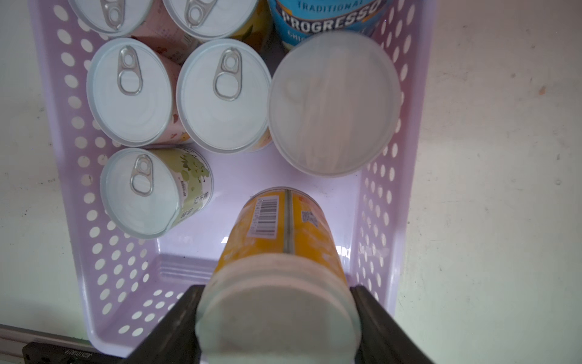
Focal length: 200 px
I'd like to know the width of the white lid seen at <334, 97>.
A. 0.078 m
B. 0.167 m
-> A.
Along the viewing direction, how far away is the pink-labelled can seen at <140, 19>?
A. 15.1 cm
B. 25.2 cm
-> A.
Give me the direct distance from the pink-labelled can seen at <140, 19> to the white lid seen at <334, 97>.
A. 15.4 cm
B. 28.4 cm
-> A.
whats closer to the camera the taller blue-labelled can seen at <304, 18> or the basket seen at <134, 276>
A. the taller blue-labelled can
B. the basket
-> A.
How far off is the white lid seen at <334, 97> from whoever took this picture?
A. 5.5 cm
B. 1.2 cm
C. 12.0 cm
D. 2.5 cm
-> C.
